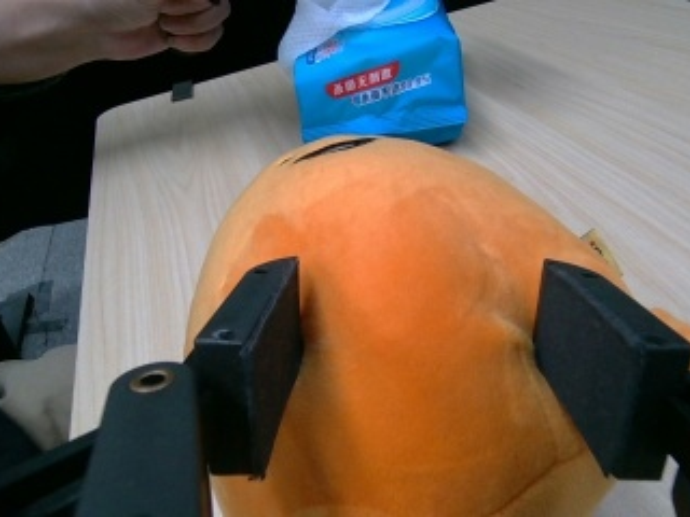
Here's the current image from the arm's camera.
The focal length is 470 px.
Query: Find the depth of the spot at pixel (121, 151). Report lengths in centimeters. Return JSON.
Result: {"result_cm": 39.5}
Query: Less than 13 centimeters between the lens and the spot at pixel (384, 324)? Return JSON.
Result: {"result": true}
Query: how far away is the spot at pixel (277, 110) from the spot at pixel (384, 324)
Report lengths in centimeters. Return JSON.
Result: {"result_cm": 35.5}
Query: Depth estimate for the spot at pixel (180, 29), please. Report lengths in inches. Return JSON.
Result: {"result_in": 13.1}
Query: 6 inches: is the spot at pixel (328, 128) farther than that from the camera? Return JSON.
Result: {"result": true}
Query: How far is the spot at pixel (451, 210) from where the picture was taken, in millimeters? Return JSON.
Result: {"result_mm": 107}
